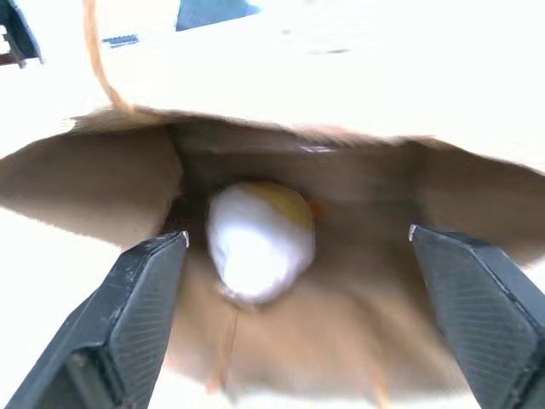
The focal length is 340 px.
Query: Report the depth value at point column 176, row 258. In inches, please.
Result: around 3.3 inches
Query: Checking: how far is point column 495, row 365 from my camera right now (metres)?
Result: around 0.059 metres
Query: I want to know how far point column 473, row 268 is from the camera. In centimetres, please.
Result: around 6.5 centimetres
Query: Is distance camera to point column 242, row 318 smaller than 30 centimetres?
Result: yes
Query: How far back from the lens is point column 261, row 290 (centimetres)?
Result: around 15.5 centimetres
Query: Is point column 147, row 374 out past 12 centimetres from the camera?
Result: no
